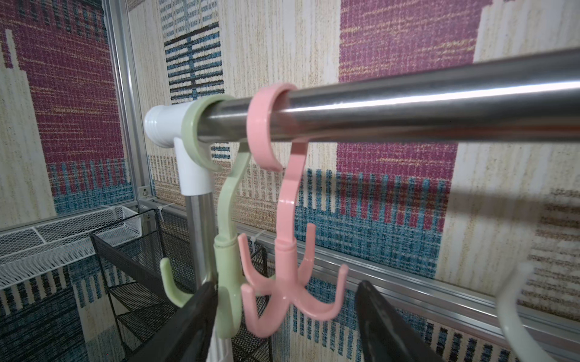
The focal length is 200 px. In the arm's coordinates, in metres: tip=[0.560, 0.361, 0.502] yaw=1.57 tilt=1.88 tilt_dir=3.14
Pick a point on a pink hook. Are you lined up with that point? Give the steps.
Pink hook: pixel (289, 250)
Going straight down, the gripper lands at: (288, 294)
Error right in the picture: about 0.001 m
Error up in the picture: about 0.012 m
Picture right, in the arm's axes = (cos(yaw), sin(yaw)) = (cos(1.57), sin(1.57)) = (0.001, 1.000)
Picture up, in the arm's axes = (-sin(yaw), cos(yaw)) = (-1.000, 0.001)
Move = error right * picture right + error up * picture up = 0.001 * (0.001, 1.000) + 0.012 * (-1.000, 0.001) = (-0.012, 0.001) m
Goal = tip + move = (0.560, 0.361) + (-0.012, 0.001) = (0.548, 0.362) m
Length of the move = sqrt((-0.012)^2 + 0.001^2) = 0.012 m
Lined up (within 0.02 m)? 0.012 < 0.02, so yes
